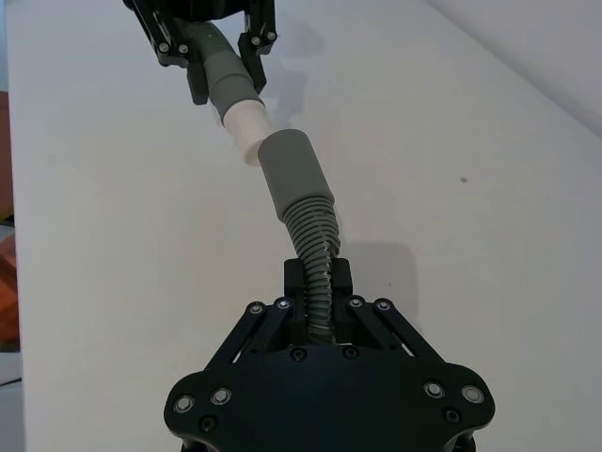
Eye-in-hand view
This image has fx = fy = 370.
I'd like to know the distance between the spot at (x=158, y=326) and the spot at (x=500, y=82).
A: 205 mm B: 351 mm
B
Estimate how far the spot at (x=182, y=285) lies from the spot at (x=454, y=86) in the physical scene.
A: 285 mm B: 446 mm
A
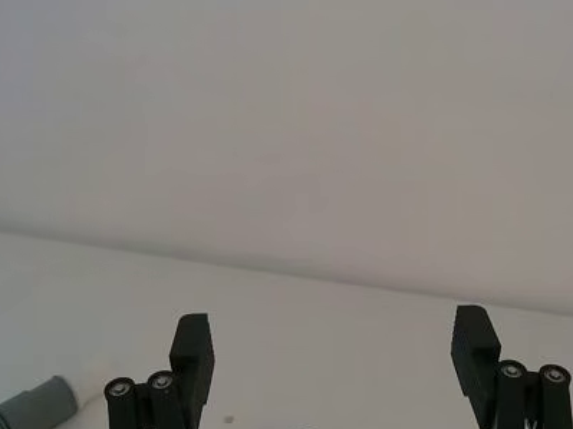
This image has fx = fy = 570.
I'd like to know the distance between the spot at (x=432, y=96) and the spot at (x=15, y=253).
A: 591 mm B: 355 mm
B
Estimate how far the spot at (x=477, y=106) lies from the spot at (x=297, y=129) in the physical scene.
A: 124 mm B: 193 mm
A
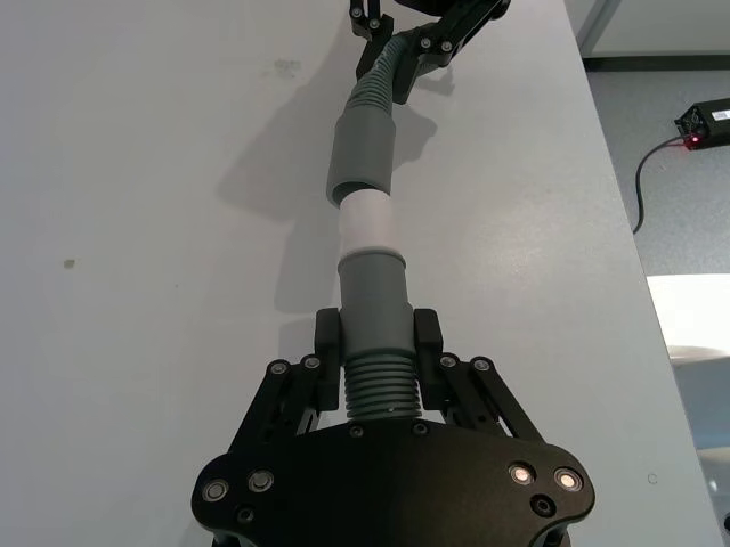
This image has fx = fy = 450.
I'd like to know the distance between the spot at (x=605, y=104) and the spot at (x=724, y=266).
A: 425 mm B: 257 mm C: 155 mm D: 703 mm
A
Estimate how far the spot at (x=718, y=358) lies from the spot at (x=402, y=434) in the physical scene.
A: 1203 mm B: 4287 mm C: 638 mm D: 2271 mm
C
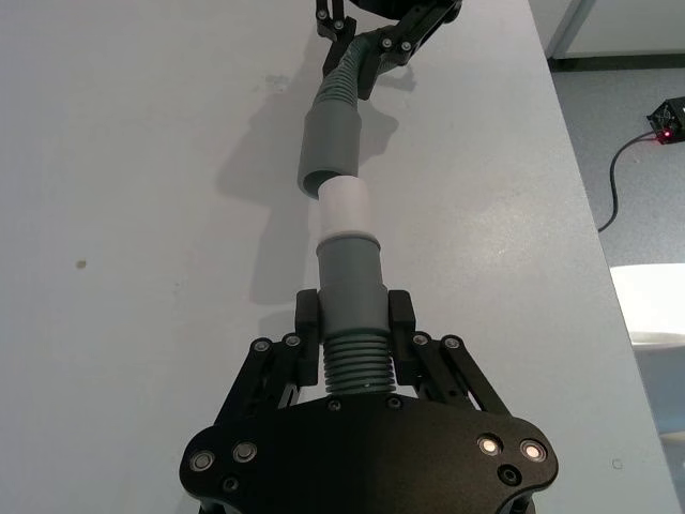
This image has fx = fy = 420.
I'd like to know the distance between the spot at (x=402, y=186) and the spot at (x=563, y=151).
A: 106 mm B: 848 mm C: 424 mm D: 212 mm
A
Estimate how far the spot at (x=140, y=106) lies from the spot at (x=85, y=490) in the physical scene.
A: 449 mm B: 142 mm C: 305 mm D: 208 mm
D
